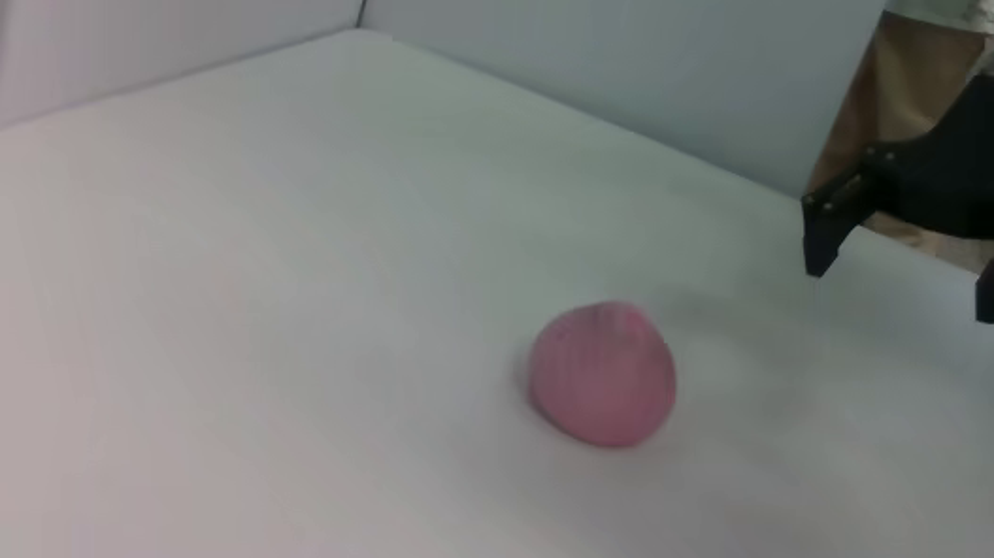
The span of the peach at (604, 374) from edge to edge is 6.3 centimetres.
